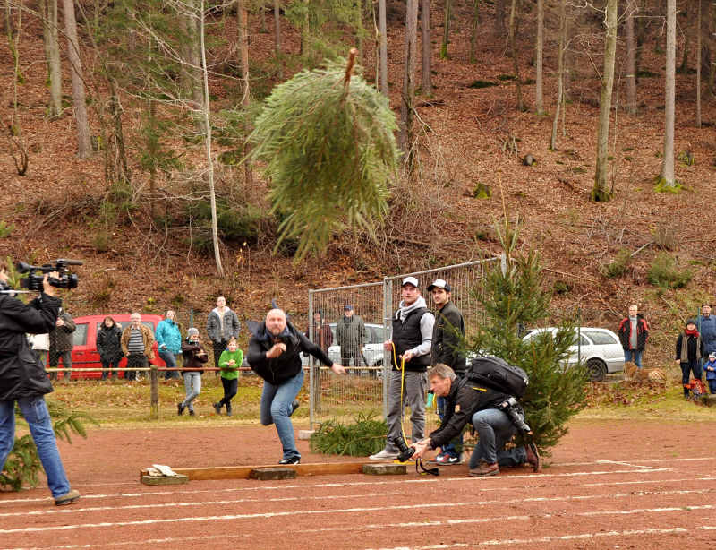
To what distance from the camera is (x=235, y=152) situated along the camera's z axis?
28188 mm

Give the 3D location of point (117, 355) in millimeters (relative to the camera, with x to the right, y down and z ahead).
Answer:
(-5501, 1834, 20562)

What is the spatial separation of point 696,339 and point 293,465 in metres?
14.1

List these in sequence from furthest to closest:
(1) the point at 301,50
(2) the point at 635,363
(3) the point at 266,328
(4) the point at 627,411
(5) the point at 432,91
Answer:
(5) the point at 432,91
(1) the point at 301,50
(2) the point at 635,363
(4) the point at 627,411
(3) the point at 266,328

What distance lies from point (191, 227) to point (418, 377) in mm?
20008

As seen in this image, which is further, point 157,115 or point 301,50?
point 301,50

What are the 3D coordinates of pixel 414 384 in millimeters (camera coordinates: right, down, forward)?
(655, 1264, 10359)

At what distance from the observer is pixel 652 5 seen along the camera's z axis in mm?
53625

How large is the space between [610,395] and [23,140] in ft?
81.9

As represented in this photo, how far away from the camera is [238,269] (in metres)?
29.1

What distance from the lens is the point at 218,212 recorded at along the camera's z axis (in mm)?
29688

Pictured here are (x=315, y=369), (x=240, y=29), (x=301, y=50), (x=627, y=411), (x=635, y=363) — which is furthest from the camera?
(x=301, y=50)

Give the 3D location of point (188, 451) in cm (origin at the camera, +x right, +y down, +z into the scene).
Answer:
(-235, 243, 1243)

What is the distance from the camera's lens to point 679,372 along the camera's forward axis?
2375 cm

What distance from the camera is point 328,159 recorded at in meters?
5.29

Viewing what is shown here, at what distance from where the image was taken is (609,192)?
3694 centimetres

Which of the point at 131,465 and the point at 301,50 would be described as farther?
the point at 301,50

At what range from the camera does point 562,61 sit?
44594 mm

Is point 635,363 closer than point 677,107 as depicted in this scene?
Yes

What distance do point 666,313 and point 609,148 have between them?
17.9 metres

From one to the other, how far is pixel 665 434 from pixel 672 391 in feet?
22.8

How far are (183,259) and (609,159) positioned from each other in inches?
877

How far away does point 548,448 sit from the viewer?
36.3ft
